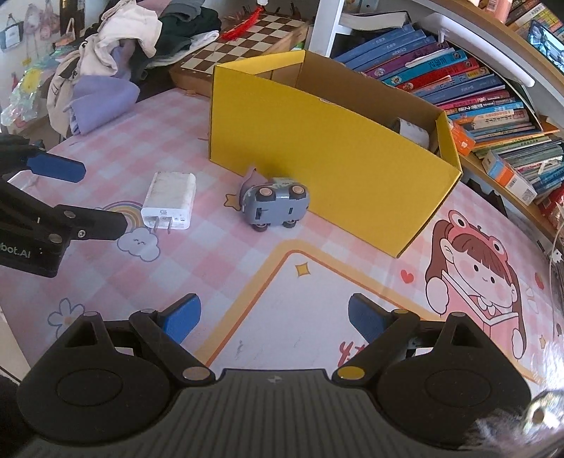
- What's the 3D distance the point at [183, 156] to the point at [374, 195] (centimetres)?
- Roughly 22.0 cm.
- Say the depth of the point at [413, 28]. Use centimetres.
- Roughly 34.4 cm.
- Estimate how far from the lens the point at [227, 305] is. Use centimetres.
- Roughly 19.3 cm.
